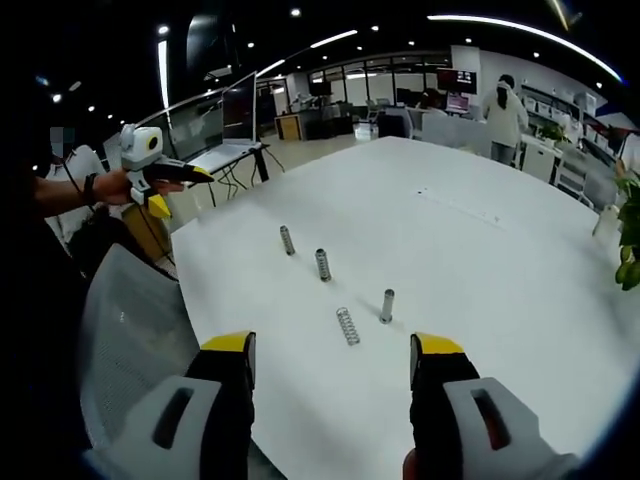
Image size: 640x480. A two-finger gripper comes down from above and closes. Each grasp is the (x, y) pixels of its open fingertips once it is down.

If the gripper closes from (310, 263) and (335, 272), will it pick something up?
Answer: Yes

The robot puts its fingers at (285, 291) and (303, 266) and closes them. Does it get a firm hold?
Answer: No

